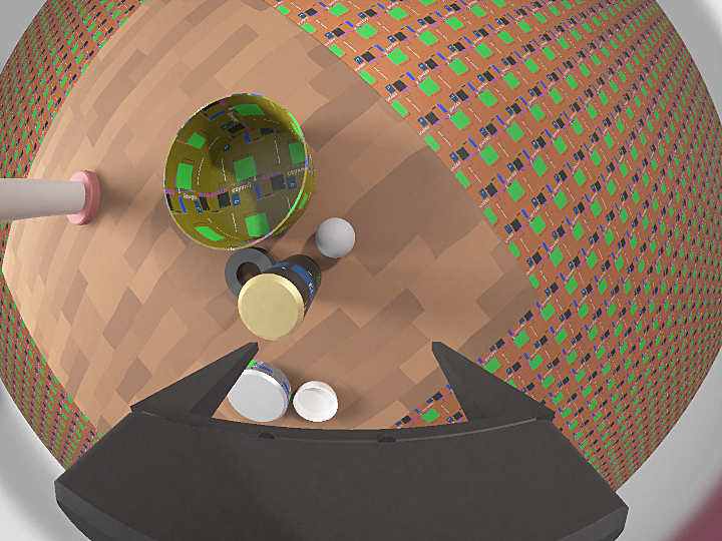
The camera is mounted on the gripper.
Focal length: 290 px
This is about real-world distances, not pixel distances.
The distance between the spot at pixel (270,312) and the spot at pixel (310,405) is 22.1 cm.
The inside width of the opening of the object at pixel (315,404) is 5.5 cm.
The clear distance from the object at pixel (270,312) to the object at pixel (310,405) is 11.3 cm.
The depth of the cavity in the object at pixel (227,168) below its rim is 8.9 cm.
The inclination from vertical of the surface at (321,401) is 90°.
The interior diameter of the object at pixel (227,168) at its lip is 14.4 cm.
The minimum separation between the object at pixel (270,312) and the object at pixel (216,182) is 2.4 cm.
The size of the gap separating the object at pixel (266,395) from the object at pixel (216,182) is 15.7 cm.
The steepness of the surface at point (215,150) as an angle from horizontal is 84°.
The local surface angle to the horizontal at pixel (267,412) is 0°.
